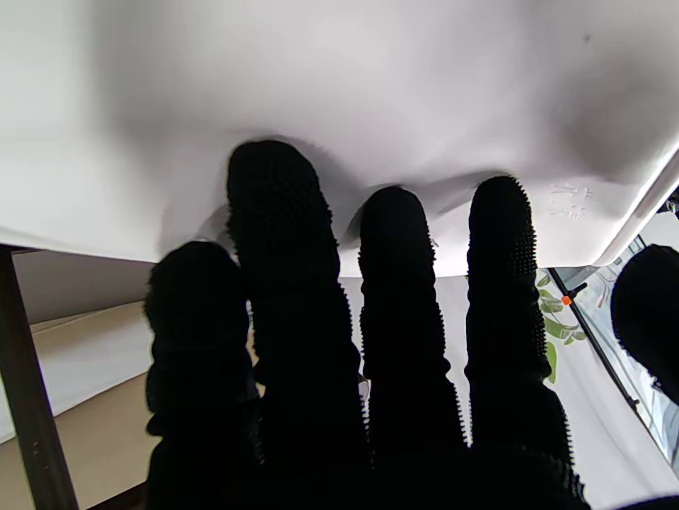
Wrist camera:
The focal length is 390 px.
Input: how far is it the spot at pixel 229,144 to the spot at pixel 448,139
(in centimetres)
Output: About 4.8cm apart.
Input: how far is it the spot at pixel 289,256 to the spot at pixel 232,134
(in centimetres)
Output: About 2.9cm apart.
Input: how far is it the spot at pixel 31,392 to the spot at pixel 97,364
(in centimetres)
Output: About 21.7cm apart.
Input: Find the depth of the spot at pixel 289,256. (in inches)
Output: Around 2.7in.
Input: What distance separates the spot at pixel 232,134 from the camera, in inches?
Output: About 3.1in.
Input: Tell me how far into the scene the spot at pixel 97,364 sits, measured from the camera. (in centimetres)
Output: It's roughly 39.9cm from the lens.
